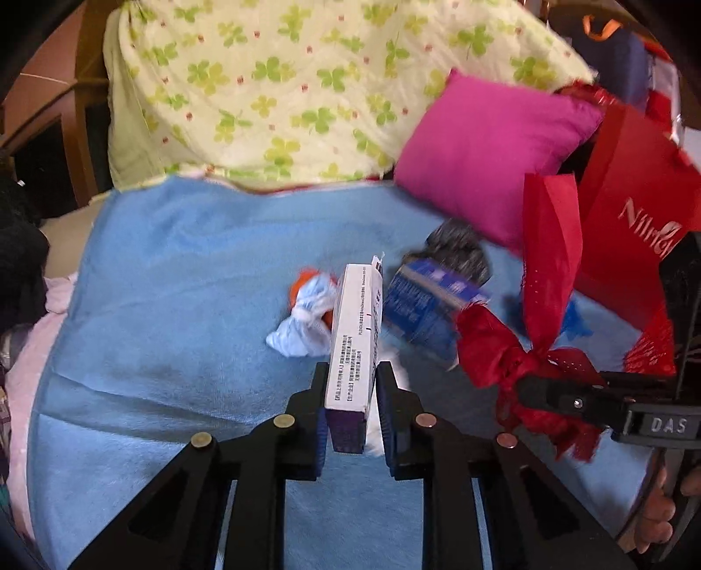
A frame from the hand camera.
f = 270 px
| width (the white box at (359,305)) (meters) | 0.019 |
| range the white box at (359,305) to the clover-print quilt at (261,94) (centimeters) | 80.9 |
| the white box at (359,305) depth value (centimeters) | 13.3 |
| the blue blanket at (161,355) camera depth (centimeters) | 22.5 |
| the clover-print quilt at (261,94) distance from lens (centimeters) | 59.0 |
